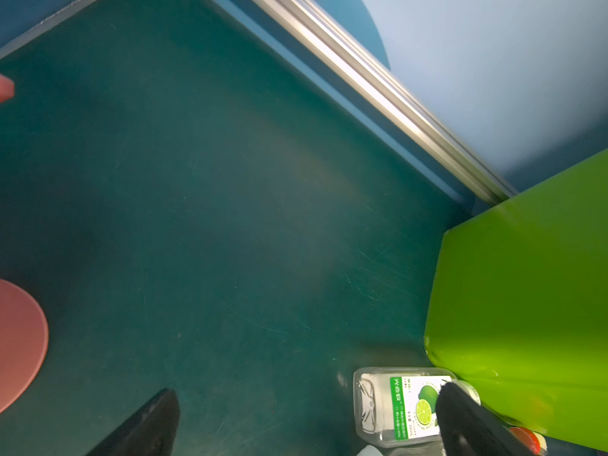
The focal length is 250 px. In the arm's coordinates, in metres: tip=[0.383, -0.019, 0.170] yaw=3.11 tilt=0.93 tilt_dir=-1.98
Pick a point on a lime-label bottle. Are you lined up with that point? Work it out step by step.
Lime-label bottle: pixel (399, 407)
Going straight down, the gripper lands at: (223, 374)
Gap right in the image ≈ 0.163 m
Gap up in the image ≈ -0.031 m
Image right, in the arm's axes = (cos(yaw), sin(yaw)) = (cos(3.11), sin(3.11)) = (-1.000, 0.032)
Image up, in the arm's axes = (-sin(yaw), cos(yaw)) = (-0.032, -1.000)
Move = gap right * image right + gap up * image up = 0.163 * (-1.000, 0.032) + (-0.031) * (-0.032, -1.000) = (-0.162, 0.036) m
Target = tip + move = (0.383, -0.019) + (-0.162, 0.036) = (0.221, 0.017) m
Length of the move = sqrt((-0.162)^2 + 0.036^2) = 0.166 m
Lined up (within 0.02 m)? 0.166 >= 0.02, so no
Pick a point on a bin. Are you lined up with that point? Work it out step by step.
Bin: pixel (558, 276)
Going straight down, the gripper lands at: (223, 374)
Gap right in the image ≈ 0.276 m
Gap up in the image ≈ 0.077 m
Image right, in the arm's axes = (cos(yaw), sin(yaw)) = (cos(3.11), sin(3.11)) = (-1.000, 0.032)
Image up, in the arm's axes = (-sin(yaw), cos(yaw)) = (-0.032, -1.000)
Move = gap right * image right + gap up * image up = 0.276 * (-1.000, 0.032) + 0.077 * (-0.032, -1.000) = (-0.278, -0.068) m
Target = tip + move = (0.383, -0.019) + (-0.278, -0.068) = (0.105, -0.087) m
Length of the move = sqrt((-0.278)^2 + (-0.068)^2) = 0.286 m
Lined up (within 0.02 m)? 0.286 >= 0.02, so no
